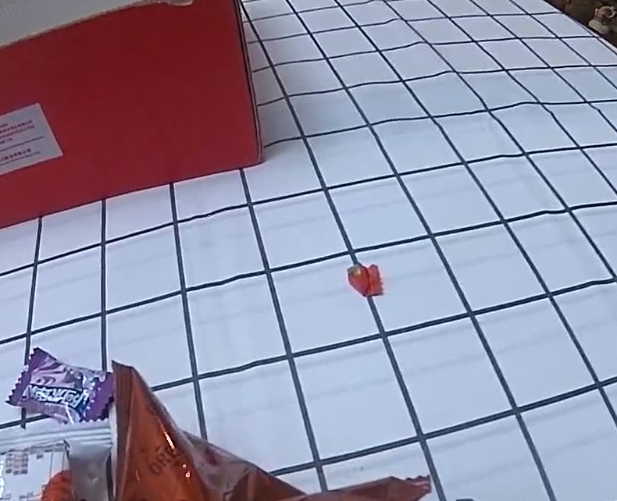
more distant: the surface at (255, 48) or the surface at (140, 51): The surface at (255, 48).
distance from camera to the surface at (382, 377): 21.2 cm.
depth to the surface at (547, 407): 19.7 cm.
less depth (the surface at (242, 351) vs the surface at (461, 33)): The surface at (242, 351).
